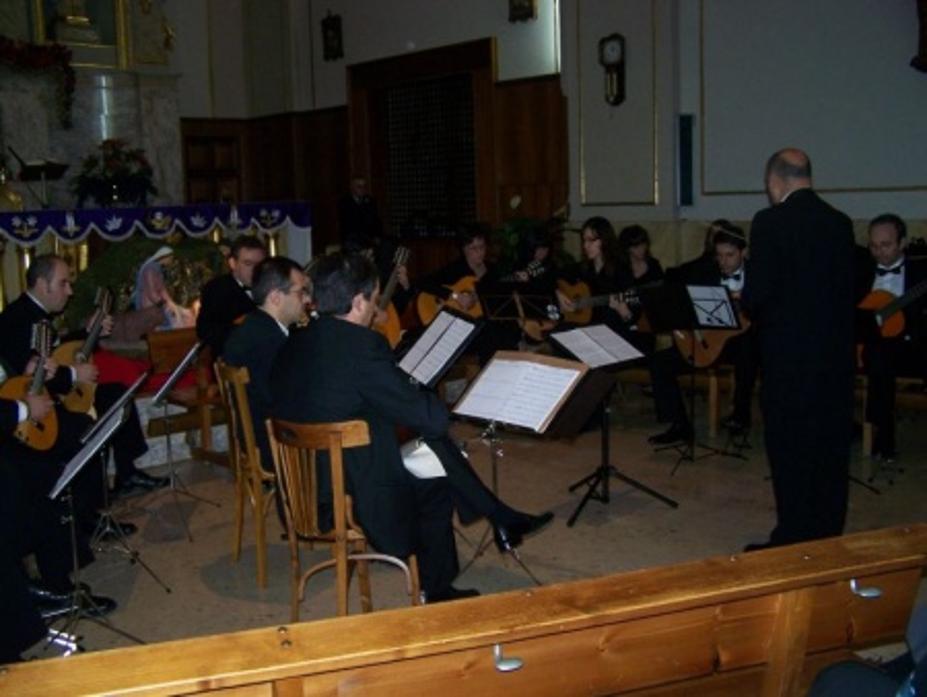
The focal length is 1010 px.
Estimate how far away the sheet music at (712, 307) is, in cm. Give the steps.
Opposite edges: (686, 286), (739, 327)
Physical size ≈ 35.9 cm
Size in pixels = √((739 − 686)² + (327 − 286)²) = 67 px
Distance = focal length × physical size ÷ size in pixels = 1010 × 35.9 ÷ 67 = 541.2 cm
